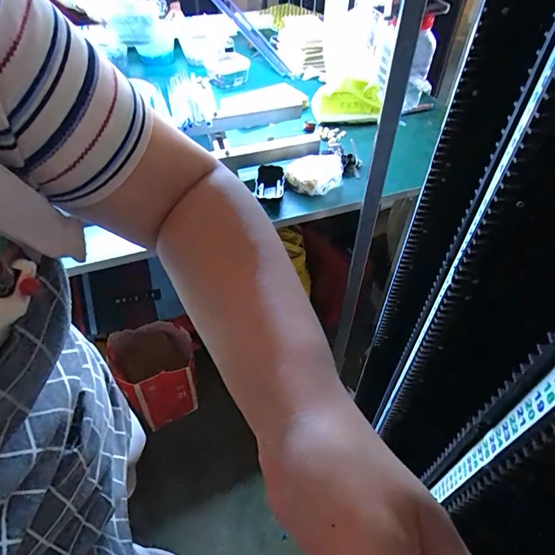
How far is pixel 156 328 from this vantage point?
120.0 centimetres

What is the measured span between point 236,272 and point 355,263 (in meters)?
0.520

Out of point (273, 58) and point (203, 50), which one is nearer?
point (273, 58)

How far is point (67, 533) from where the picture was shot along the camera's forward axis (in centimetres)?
40.9

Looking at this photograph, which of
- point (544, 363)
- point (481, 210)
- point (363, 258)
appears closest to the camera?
point (544, 363)

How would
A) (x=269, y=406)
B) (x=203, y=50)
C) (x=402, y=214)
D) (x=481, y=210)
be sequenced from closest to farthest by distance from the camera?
(x=269, y=406)
(x=481, y=210)
(x=402, y=214)
(x=203, y=50)

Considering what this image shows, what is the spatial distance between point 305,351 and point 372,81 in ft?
3.587

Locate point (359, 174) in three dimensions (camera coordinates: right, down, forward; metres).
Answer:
(0.173, -0.219, 0.830)

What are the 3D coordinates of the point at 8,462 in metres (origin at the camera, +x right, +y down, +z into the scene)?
(-0.194, 0.134, 0.284)

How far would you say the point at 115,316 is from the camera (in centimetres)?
118.1

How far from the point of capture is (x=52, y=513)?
0.361 meters

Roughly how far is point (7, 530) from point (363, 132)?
92.0 cm

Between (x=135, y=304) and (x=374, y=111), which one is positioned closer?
(x=374, y=111)

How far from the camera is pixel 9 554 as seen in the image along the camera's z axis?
0.276 metres

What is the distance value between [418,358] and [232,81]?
1006mm

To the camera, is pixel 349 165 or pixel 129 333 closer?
pixel 349 165

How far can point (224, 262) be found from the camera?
0.835 feet

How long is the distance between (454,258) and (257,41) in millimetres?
1194

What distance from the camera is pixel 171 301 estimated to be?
48.21 inches

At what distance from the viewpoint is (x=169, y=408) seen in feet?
3.825

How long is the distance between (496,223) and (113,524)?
0.649m

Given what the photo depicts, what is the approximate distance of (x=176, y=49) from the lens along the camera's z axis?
1291 millimetres

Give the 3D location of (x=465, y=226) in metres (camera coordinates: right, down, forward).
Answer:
(0.160, -0.043, 0.333)
